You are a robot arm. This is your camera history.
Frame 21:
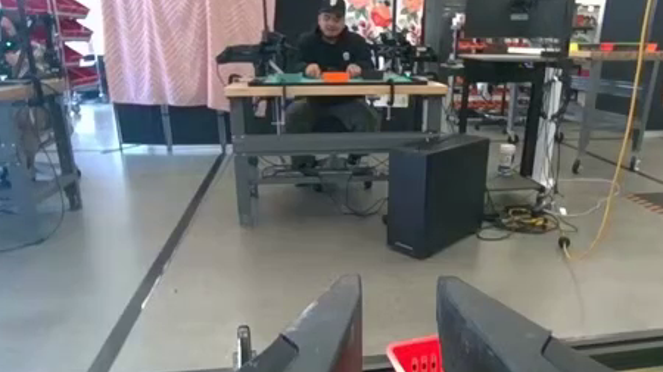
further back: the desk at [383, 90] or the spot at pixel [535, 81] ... spot at pixel [535, 81]
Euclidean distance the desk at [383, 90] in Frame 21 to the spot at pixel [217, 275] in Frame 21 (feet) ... 4.1
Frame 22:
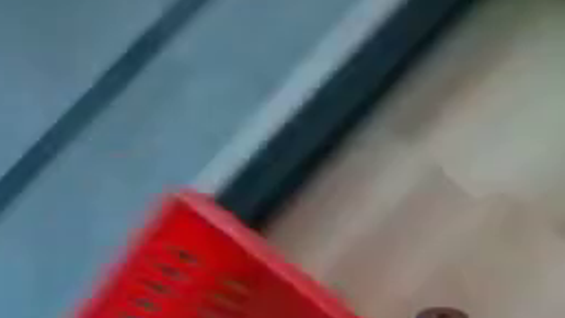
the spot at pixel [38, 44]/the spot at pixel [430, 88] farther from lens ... spot at pixel [38, 44]
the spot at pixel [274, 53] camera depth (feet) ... 4.7
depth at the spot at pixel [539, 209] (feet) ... 0.8
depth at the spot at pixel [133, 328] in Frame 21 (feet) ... 6.3
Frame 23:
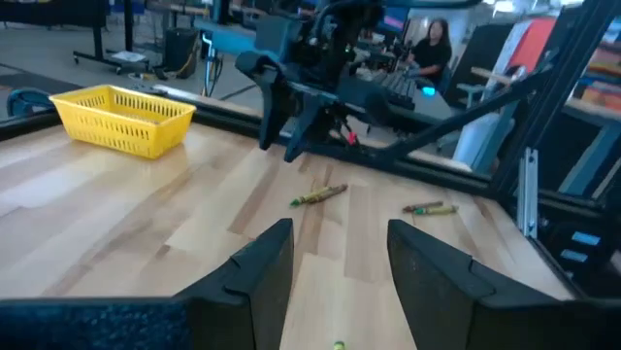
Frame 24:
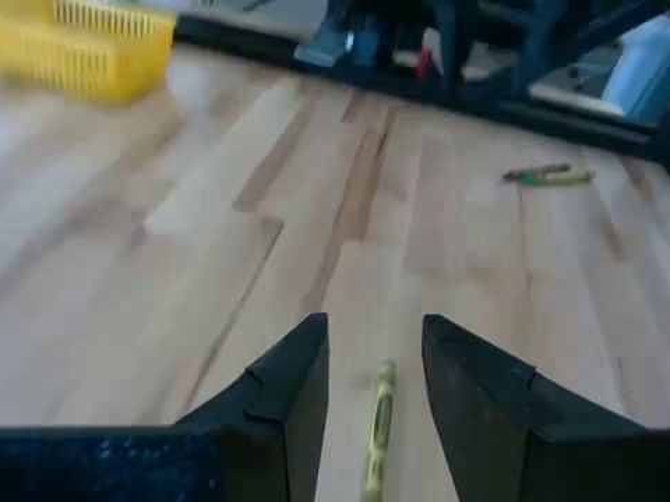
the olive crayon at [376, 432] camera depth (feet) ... 0.7
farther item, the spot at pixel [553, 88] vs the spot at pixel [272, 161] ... spot at pixel [553, 88]
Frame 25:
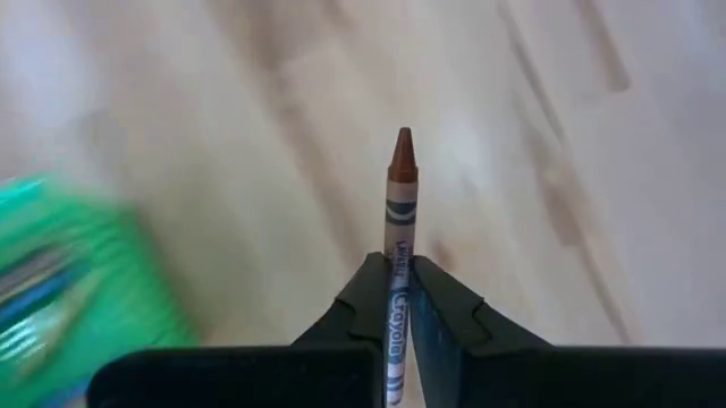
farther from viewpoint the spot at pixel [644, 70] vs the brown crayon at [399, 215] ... spot at pixel [644, 70]
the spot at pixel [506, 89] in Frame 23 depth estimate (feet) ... 1.6
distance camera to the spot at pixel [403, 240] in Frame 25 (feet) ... 0.3
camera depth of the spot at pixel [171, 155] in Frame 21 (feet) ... 15.3
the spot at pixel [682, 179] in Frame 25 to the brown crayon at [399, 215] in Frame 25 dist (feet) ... 0.6
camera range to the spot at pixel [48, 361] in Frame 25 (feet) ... 0.6
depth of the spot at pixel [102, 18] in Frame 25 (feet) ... 0.6
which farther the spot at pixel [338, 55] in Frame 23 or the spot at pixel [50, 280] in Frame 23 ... spot at pixel [338, 55] in Frame 23
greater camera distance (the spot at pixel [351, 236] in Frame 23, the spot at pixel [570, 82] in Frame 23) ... spot at pixel [570, 82] in Frame 23
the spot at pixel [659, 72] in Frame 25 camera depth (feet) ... 0.6
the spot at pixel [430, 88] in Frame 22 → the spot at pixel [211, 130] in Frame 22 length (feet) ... 3.8
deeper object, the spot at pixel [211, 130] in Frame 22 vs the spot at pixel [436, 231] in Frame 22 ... spot at pixel [211, 130] in Frame 22
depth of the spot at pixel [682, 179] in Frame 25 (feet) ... 0.6
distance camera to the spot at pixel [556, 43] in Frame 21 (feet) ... 9.9
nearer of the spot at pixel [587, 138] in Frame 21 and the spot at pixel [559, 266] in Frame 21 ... spot at pixel [559, 266] in Frame 21
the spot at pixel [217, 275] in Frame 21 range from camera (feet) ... 7.6
